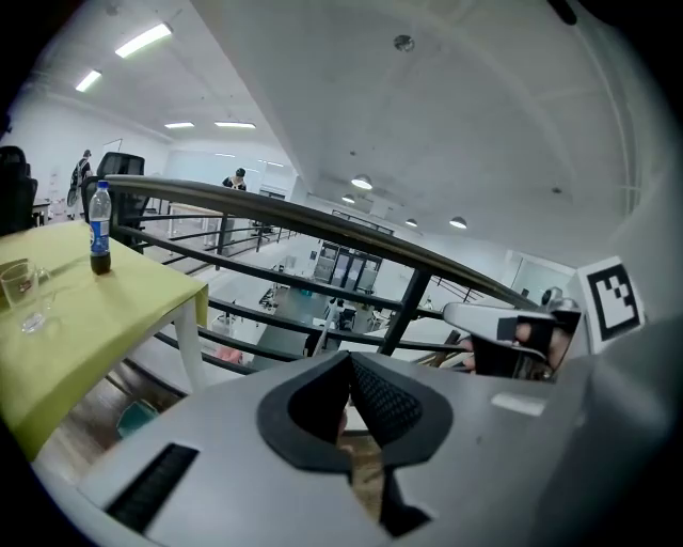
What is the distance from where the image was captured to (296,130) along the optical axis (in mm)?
2157

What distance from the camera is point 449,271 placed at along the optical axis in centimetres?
56.0

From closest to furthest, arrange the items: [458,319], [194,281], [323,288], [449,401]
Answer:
1. [449,401]
2. [458,319]
3. [194,281]
4. [323,288]

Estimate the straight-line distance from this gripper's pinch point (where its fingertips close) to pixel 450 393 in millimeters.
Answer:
69

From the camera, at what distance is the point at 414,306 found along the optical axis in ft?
1.977

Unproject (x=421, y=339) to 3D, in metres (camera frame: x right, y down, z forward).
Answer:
(1.367, 1.175, 2.636)

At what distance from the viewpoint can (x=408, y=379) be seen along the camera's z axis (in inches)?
2.58

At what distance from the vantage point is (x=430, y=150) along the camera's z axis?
2.636 meters

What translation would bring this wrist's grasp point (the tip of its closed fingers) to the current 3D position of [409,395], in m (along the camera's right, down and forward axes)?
(0.019, -0.001, -0.053)

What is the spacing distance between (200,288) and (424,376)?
0.527 metres

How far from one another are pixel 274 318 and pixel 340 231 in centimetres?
40.1

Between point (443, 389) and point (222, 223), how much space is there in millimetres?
2203

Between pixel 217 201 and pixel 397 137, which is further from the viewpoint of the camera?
pixel 397 137

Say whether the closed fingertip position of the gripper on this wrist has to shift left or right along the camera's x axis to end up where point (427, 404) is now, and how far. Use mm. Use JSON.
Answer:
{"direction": "right", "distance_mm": 24}

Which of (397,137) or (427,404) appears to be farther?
(397,137)

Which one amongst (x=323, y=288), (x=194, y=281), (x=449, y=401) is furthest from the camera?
(x=323, y=288)

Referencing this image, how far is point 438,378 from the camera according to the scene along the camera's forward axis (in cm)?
6.3

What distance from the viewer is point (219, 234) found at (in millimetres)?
1610

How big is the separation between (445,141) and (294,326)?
381.6 centimetres

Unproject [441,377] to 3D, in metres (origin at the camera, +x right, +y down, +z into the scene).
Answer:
(0.046, 0.050, 0.063)

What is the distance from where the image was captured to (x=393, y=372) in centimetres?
7.4

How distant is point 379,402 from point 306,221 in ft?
1.512

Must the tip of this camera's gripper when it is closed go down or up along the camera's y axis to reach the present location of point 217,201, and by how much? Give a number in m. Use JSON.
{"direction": "up", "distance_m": 0.280}

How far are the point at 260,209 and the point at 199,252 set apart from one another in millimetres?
297

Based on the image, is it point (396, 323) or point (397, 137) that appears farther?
point (397, 137)

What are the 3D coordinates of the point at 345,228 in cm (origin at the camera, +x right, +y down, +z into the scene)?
(0.1, -13.7, 47.1)

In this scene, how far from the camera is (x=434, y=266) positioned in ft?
1.793
